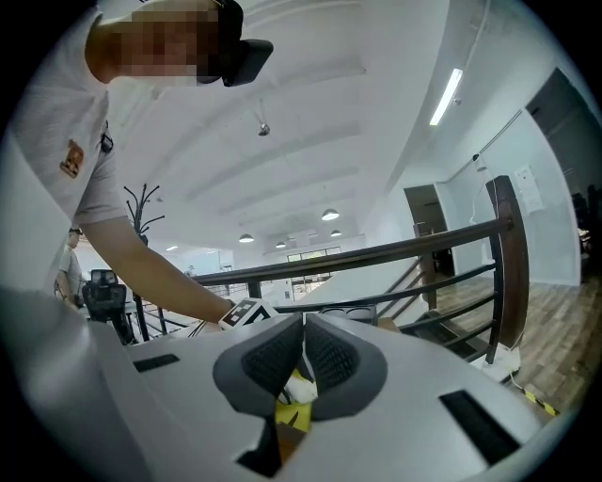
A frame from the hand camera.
Give me the depth of pixel (200, 251).
(A) 3.7 m
(B) 7.3 m
(B)
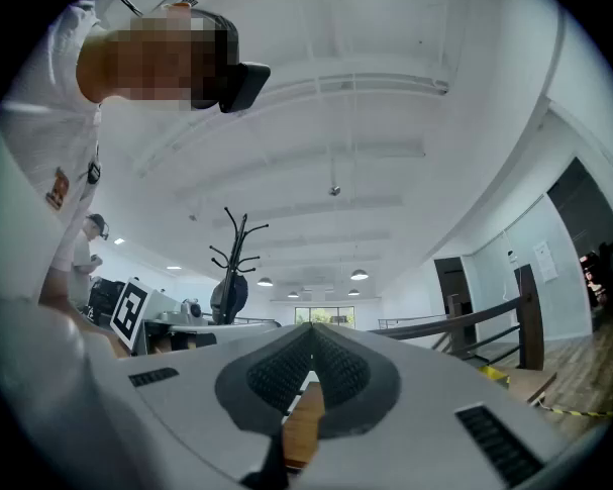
Give me the depth of pixel (342, 294).
(A) 13.1 m
(B) 2.9 m
(C) 7.9 m
(D) 4.8 m
(C)
